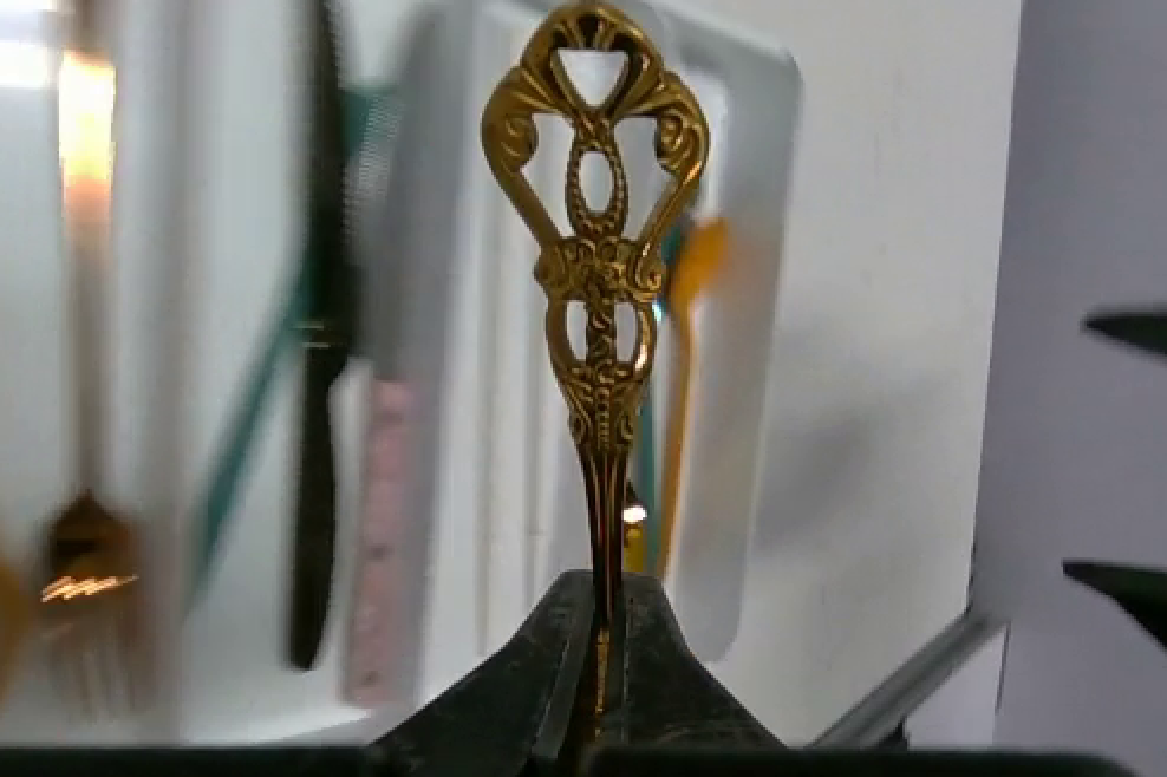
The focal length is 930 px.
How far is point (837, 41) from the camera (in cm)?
47.2
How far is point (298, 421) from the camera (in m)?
0.29
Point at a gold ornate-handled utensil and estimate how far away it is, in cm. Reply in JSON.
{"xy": [591, 268], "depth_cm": 13.9}
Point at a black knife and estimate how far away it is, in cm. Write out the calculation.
Pixel: (327, 322)
Endpoints: (317, 655), (333, 15)
Size in the image = √((333 - 317)² + (655 - 15)²) = 640 px
Real size ≈ 20.1 cm
Depth = focal length × real size / size in the image = 930 × 20.1 / 640 = 29.2 cm
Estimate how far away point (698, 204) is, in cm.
41.4
